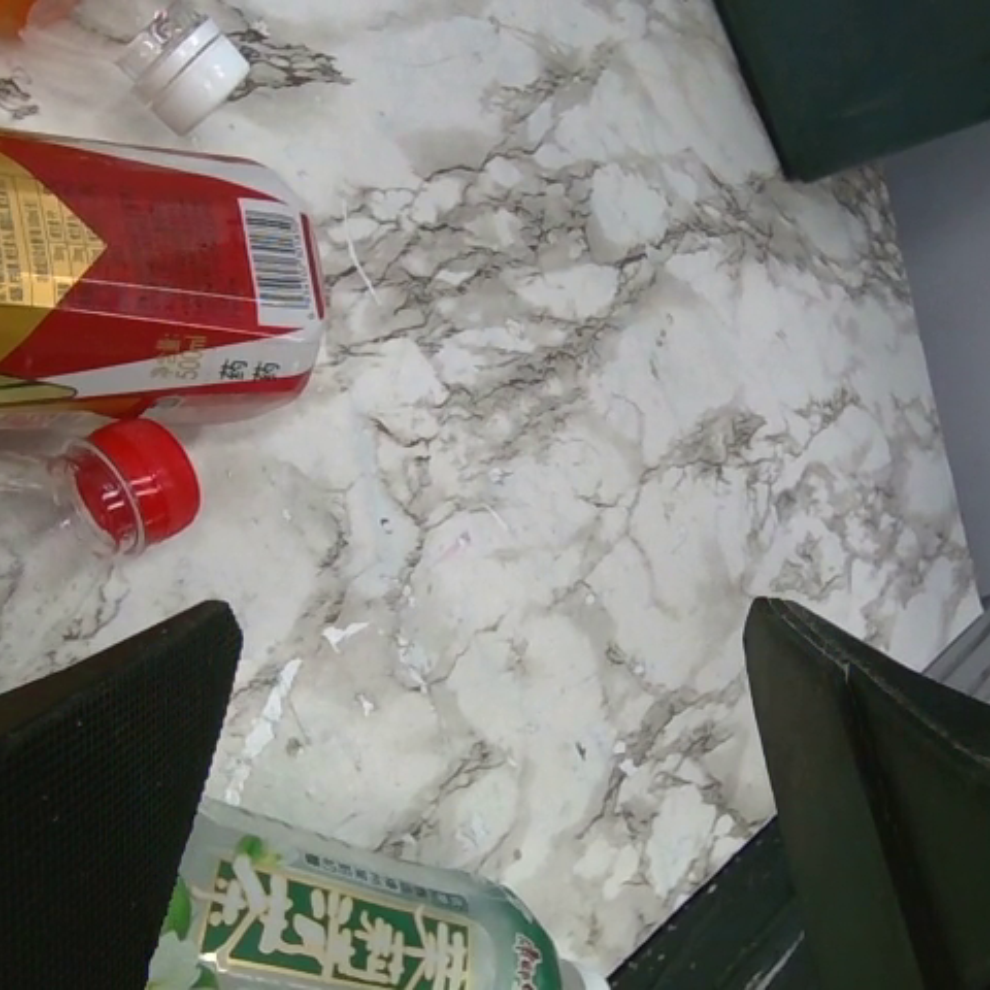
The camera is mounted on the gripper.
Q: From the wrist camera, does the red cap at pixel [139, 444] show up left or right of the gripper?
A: left
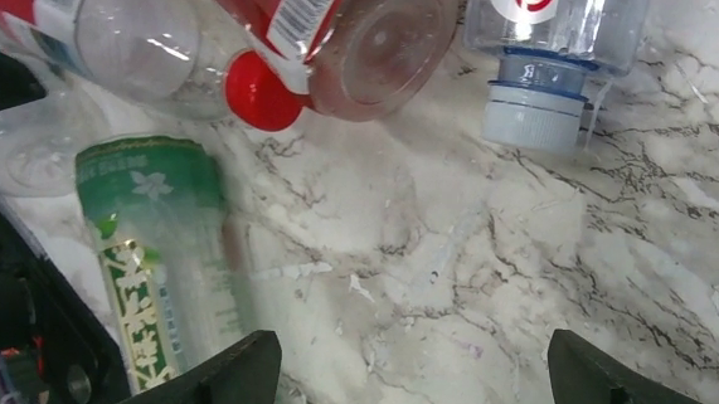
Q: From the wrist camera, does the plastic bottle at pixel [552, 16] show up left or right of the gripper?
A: right
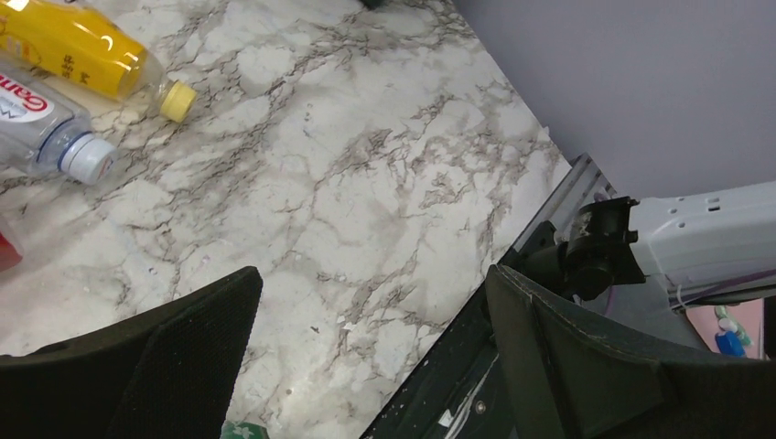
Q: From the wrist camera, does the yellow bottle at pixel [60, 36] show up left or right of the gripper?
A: left
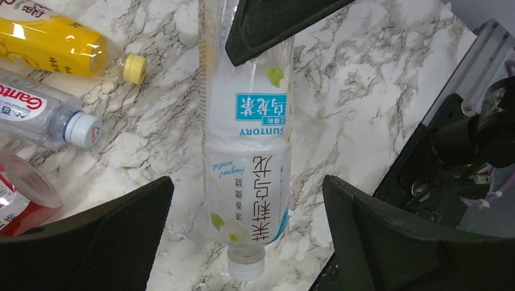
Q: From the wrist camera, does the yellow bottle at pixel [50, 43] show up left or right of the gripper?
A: left
